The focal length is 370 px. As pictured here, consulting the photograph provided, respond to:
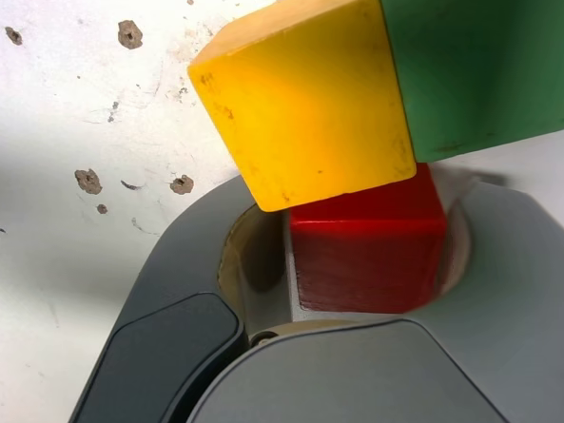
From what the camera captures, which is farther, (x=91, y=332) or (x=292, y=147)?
(x=91, y=332)

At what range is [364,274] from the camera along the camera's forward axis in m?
0.111

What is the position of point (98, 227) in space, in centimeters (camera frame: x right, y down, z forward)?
(-8.3, 0.7, 16.7)

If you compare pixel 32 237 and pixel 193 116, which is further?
pixel 32 237

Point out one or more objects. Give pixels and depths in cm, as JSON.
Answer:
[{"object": "red cube", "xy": [367, 257], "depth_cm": 10.6}, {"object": "yellow cube", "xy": [306, 100], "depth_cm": 7.7}, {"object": "green cube", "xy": [482, 56], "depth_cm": 6.8}]

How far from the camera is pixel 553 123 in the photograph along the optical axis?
74 mm

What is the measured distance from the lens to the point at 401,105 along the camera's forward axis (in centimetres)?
7.6

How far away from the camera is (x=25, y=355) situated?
0.256m

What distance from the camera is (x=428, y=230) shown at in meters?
0.097

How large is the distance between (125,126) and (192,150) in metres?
0.025

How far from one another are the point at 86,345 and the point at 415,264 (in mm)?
223

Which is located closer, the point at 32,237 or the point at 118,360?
the point at 118,360

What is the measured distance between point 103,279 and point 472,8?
0.192 meters

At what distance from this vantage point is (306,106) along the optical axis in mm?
78

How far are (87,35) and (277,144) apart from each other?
7.6 centimetres

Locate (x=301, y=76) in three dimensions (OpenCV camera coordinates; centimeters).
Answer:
(0.4, -2.7, 7.4)

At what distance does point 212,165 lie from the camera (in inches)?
5.46

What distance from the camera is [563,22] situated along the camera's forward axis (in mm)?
63
